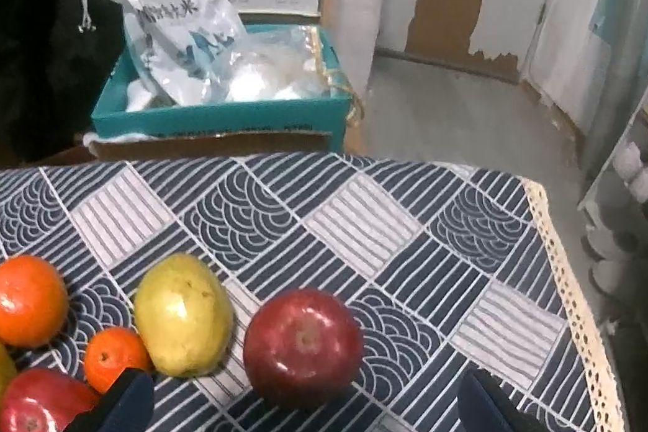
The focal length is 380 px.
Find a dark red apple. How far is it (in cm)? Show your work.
Location: (304, 347)
Opposite edges: (249, 378), (354, 319)
Size in pixels = √((354 - 249)² + (378 - 319)²) = 120 px
True size ≈ 6.7 cm
Distance = focal length · true size / size in pixels = 380 · 6.7 / 120 = 21.2 cm
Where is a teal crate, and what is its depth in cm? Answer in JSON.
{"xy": [324, 114], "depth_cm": 47.5}
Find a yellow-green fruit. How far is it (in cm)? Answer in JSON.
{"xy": [184, 313], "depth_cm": 20.6}
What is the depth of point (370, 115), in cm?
113.2
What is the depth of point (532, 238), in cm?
29.8
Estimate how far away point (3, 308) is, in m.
0.196
